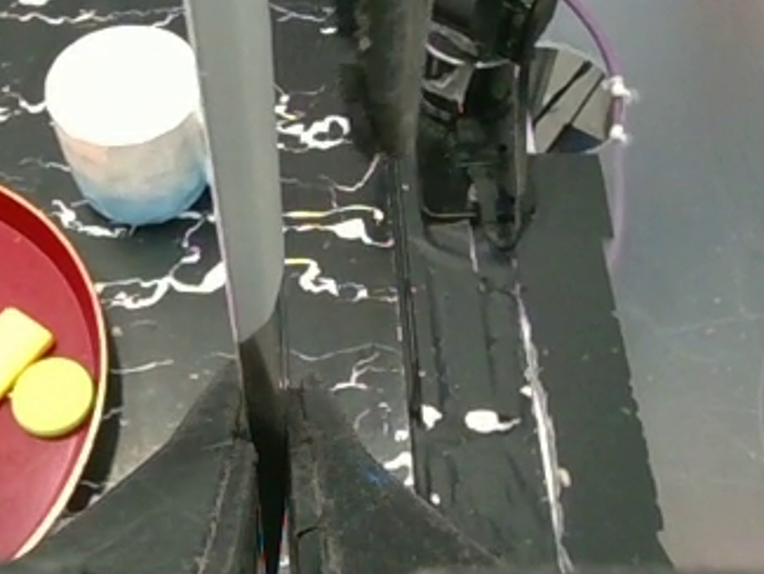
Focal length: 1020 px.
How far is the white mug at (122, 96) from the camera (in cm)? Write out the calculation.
Real span ≈ 11.6 cm
Opposite edges: (113, 27), (139, 225)
Span in pixels = √((139 - 113)² + (225 - 27)²) = 200 px
Depth = focal length × real span / span in pixels = 1020 × 11.6 / 200 = 59.2 cm
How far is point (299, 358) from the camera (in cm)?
57.5
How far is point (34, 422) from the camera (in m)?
0.55
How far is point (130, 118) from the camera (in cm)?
55.9
